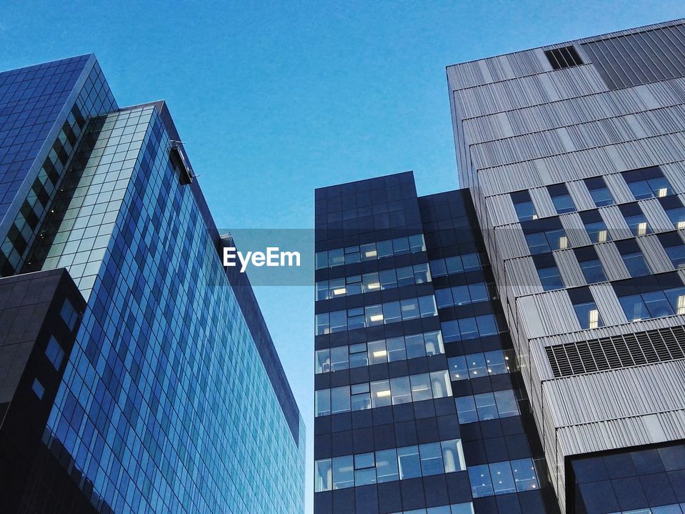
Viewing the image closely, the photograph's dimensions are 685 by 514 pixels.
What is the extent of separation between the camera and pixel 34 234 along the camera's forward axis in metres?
72.3

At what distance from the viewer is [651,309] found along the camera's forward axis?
1864 inches

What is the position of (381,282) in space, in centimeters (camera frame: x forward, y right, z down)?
(6494, 389, 254)

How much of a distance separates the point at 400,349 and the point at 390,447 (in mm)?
10108

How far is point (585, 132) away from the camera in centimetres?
6645

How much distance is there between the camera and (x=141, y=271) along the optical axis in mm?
77928

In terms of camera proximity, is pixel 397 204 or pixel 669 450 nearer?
pixel 669 450

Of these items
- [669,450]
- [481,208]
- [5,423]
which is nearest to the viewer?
[669,450]

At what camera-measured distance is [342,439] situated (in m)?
51.9

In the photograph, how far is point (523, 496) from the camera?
156 ft

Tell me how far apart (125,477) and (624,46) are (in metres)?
74.5

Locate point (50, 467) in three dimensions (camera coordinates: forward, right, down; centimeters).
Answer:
(5290, -2349, 1696)

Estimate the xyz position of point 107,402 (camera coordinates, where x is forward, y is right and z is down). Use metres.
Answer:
(64.86, -23.17, 14.31)

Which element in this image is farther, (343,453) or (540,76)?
(540,76)

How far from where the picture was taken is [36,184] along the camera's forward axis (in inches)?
2950

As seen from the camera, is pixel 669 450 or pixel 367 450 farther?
pixel 367 450

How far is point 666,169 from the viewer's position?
5932 cm

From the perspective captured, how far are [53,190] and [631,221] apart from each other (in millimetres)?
62872

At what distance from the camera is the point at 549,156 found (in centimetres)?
6451

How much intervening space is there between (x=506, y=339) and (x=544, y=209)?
1208 cm

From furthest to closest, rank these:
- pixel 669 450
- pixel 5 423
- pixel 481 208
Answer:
pixel 481 208 → pixel 5 423 → pixel 669 450

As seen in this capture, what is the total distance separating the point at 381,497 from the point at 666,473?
19.2 m

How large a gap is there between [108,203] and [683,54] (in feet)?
223
